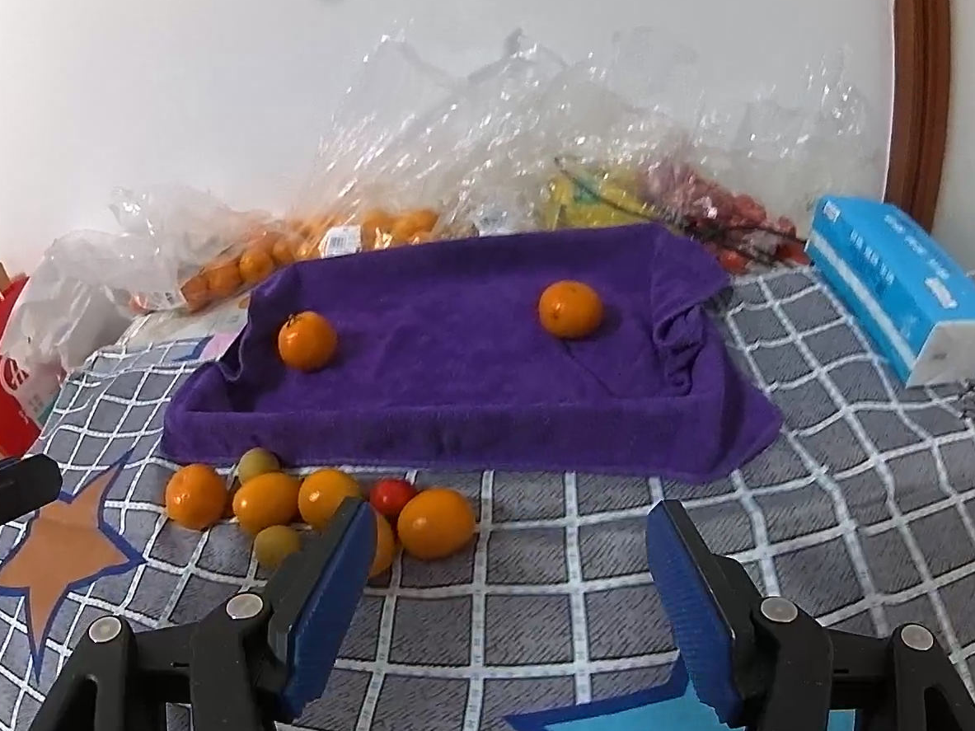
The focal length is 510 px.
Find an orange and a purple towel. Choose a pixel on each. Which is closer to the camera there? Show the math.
Orange: pixel (435, 521), depth ≈ 22.3 cm
Purple towel: pixel (444, 372), depth ≈ 33.3 cm
Comparison: 22.3 < 33.3
Closer: orange
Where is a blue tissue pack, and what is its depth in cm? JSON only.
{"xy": [921, 309], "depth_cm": 22.8}
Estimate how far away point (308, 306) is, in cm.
42.1
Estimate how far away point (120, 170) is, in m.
0.501
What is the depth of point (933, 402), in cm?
23.8
